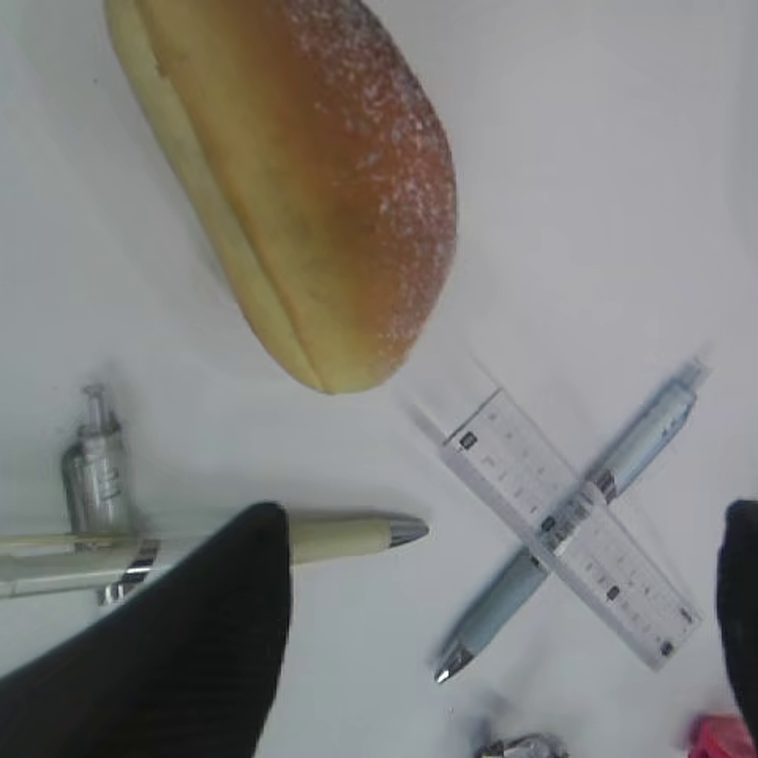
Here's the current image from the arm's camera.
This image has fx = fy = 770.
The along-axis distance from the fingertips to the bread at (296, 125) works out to 65 mm.
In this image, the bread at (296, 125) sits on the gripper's left.
